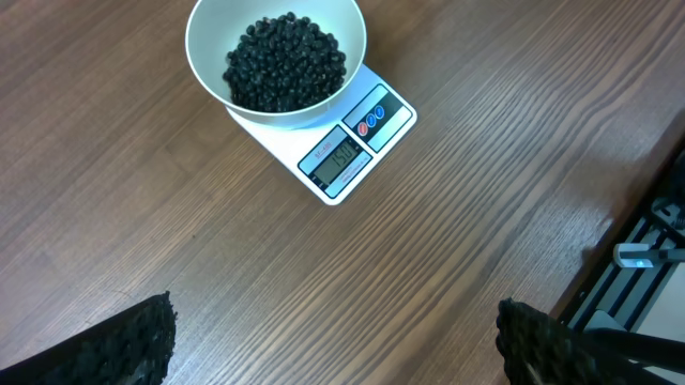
the display at 344,155 depth estimate: 384 mm
the bowl at 219,20 range from camera: 349 mm
sideways offset of the bowl at 219,20 from fingertips: left: 126 mm
Up or down in image to aim the fingers at the bowl at 219,20: up
